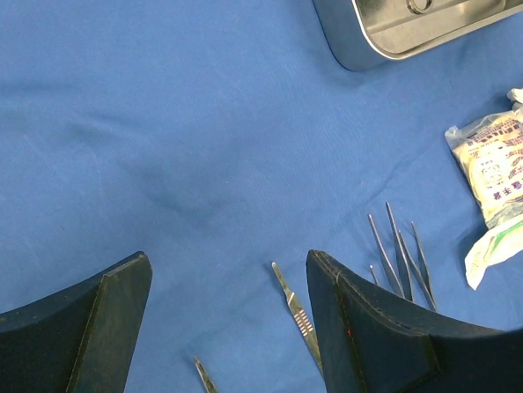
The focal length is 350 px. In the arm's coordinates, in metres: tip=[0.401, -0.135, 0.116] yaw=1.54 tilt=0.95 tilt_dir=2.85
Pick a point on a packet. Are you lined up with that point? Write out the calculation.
Packet: at (486, 147)
Going straight down, the gripper lands at: (186, 247)
Gap right in the image ≈ 0.264 m
Gap up in the image ≈ 0.083 m
Image right, in the arm's axes = (cos(yaw), sin(yaw)) = (cos(1.54), sin(1.54)) = (0.031, 1.000)
Image up, in the arm's axes = (-sin(yaw), cos(yaw)) = (-1.000, 0.031)
Move = gap right · image right + gap up · image up = 0.264 · (0.031, 1.000) + 0.083 · (-1.000, 0.031) = (-0.075, 0.267) m
Target = tip + move = (0.401, -0.135) + (-0.075, 0.267) = (0.326, 0.132) m
Distance to move = √((-0.075)² + 0.267²) = 0.277 m
Lined up (within 0.02 m)? 0.277 ≥ 0.02, so no
